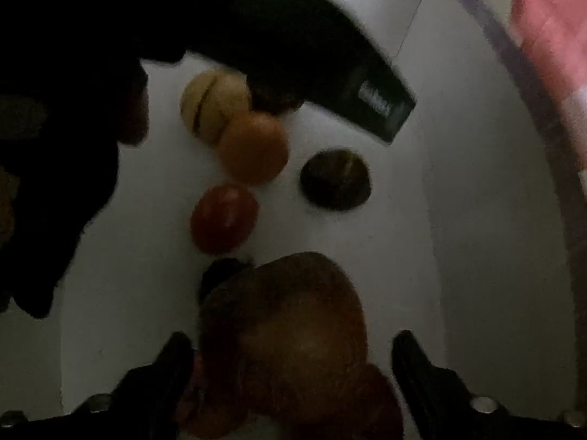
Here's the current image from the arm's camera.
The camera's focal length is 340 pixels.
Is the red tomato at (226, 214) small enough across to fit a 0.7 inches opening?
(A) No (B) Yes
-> (A) No
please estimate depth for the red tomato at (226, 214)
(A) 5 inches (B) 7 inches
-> (B) 7 inches
